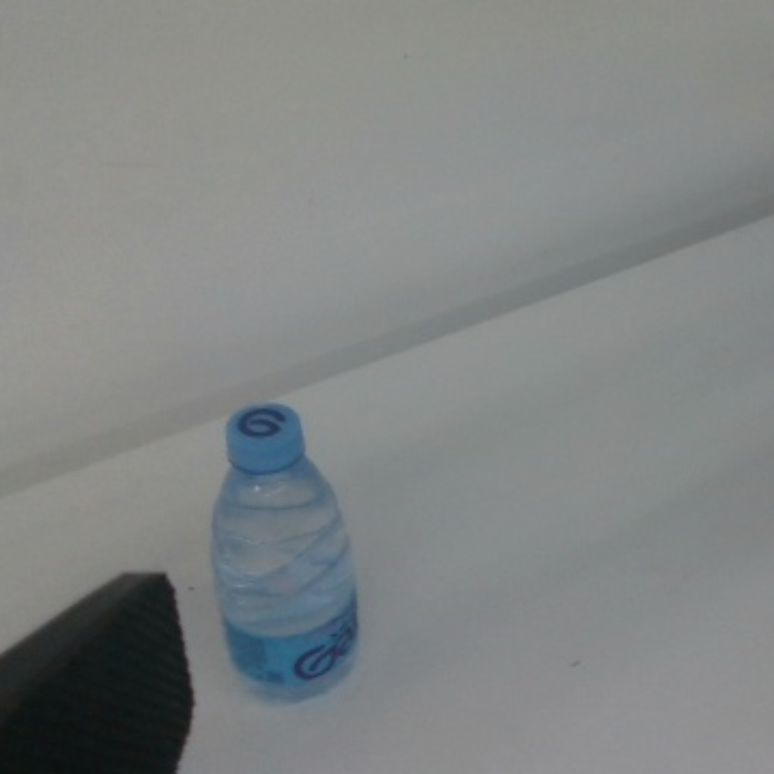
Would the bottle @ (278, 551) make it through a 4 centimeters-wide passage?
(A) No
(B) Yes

(A) No

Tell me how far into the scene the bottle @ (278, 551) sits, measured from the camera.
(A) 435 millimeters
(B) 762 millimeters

(A) 435 millimeters

